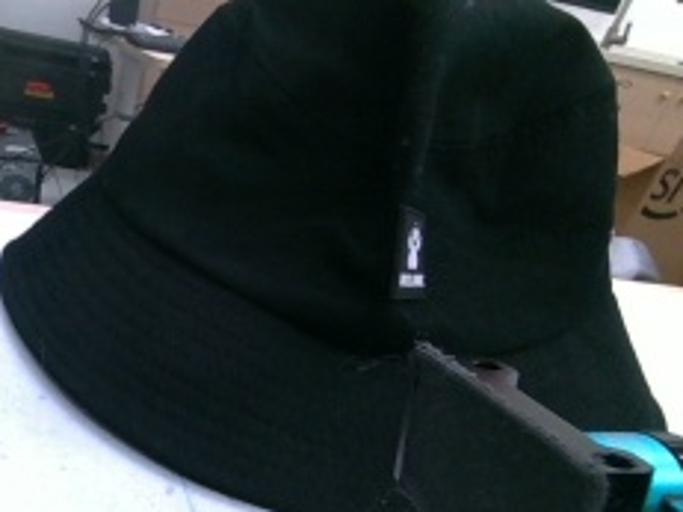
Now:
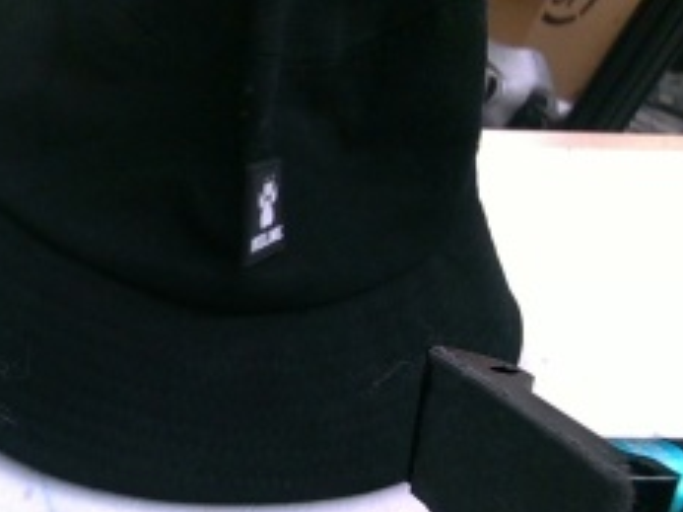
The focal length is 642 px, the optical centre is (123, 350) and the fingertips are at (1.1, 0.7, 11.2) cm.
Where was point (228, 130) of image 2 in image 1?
[378, 188]
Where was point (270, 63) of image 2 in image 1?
[425, 124]
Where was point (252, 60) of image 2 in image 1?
[406, 123]
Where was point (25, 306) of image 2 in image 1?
[177, 326]
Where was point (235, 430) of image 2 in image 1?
[374, 458]
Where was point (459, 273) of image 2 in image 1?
[596, 355]
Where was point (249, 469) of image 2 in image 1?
[389, 497]
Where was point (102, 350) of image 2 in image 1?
[248, 369]
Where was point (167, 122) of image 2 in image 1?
[320, 180]
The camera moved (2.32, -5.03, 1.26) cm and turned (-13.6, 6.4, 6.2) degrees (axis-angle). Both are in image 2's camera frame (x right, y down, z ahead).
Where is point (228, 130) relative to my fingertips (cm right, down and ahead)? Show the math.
Same point in image 1: (378, 188)
Lens distortion: small
Without the rotation = (378, 188) rotated by (13.6, -6.4, -6.2) degrees = (290, -3)
Disparity in y = -3 - 130 = -133 px
Pixels from centre = -3 - 350 = -353 px
Depth = (focal length * move down - pixels from centre * move ahead) / disparity = (642 * (-5.03) - (-353) * 1.26) / (-133) = (-3229.26 - (-444.78)) / (-133) = -2784.48 / (-133) = 20.9 cm
Right of the camera = (x - centre x) * depth / focal length = (228 - 123) * 20.9 / 642 = 3.4 cm
Down from the camera = (y - centre y) * depth / focal length = (130 - 350) * 20.9 / 642 = -7.2 cm
From the fingertips = (right, down, depth) - fingertips = (3.4, -7.2, 20.9) - (1.1, 0.7, 11.2) = (2.3, -7.9, 9.7) cm
Between the fingers? no
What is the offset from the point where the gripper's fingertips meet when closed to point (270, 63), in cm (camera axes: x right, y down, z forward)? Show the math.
Same point in image 1: (425, 124)
Lens distortion: small
Without the rotation = (425, 124) rotated by (13.6, -6.4, -6.2) degrees = (337, -83)
Disparity in y = -83 - 63 = -146 px
Pixels from centre = -83 - 350 = -433 px
Depth = (focal length * move down - pixels from centre * move ahead) / disparity = (642 * (-5.03) - (-433) * 1.26) / (-146) = (-3229.26 - (-545.58)) / (-146) = -2683.68 / (-146) = 18.4 cm
Right of the camera = (x - centre x) * depth / focal length = (270 - 123) * 18.4 / 642 = 4.2 cm
Down from the camera = (y - centre y) * depth / focal length = (63 - 350) * 18.4 / 642 = -8.2 cm
From the fingertips = (right, down, depth) - fingertips = (4.2, -8.2, 18.4) - (1.1, 0.7, 11.2) = (3.1, -8.9, 7.2) cm
Between the fingers? no
